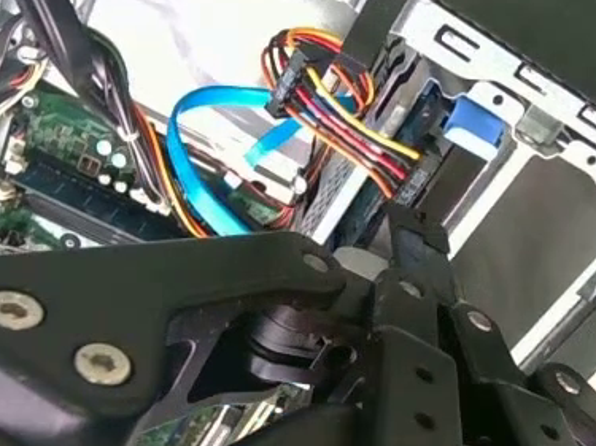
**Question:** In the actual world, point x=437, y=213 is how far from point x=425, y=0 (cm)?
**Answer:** ~7.1 centimeters

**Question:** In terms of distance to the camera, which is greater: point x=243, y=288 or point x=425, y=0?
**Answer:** Point x=425, y=0

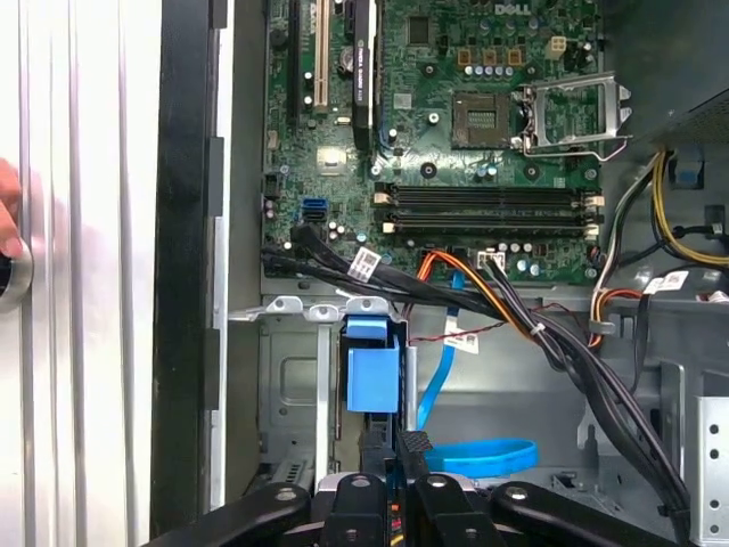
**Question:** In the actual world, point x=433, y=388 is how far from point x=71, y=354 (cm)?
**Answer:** ~28.3 centimeters

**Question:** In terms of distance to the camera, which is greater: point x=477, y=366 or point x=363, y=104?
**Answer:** Point x=477, y=366

